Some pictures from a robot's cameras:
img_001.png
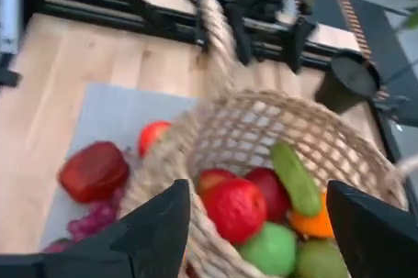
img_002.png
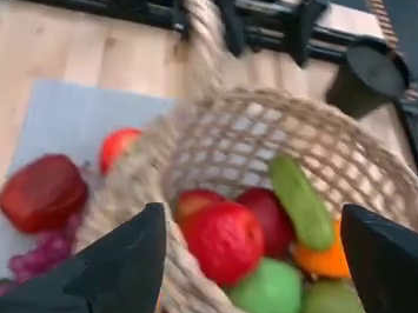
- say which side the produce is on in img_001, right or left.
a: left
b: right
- b
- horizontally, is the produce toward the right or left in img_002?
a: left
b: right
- b
